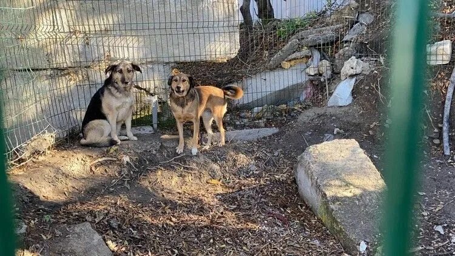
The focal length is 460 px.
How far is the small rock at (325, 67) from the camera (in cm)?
753.9
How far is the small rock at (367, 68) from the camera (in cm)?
708.2
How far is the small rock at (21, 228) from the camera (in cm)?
387.5
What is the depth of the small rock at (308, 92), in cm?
764.8
